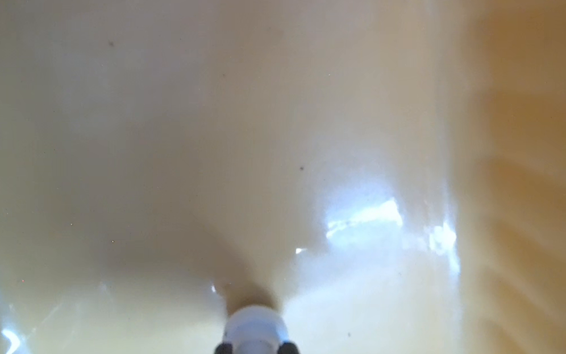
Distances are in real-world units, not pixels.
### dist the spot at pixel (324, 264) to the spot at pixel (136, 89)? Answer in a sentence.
The distance from the spot at pixel (324, 264) to the spot at pixel (136, 89) is 67 millimeters.

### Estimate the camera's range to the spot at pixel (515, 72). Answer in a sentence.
Seen from the camera, the spot at pixel (515, 72) lies at a depth of 80 millimeters.

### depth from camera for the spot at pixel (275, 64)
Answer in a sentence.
The camera is separated from the spot at pixel (275, 64) by 90 millimeters.

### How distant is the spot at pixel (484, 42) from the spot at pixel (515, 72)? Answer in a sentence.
The spot at pixel (484, 42) lies at a distance from the spot at pixel (515, 72) of about 10 millimeters.

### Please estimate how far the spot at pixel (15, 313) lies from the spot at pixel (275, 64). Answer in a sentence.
Taking depth into account, the spot at pixel (15, 313) and the spot at pixel (275, 64) are 100 millimeters apart.

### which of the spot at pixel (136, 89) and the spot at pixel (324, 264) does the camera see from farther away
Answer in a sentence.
Out of the spot at pixel (136, 89) and the spot at pixel (324, 264), the one further from the camera is the spot at pixel (324, 264).

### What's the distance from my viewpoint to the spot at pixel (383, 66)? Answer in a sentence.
In this image, the depth of the spot at pixel (383, 66) is roughly 92 millimeters.

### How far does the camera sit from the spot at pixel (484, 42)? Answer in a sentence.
The spot at pixel (484, 42) has a depth from the camera of 85 millimeters.

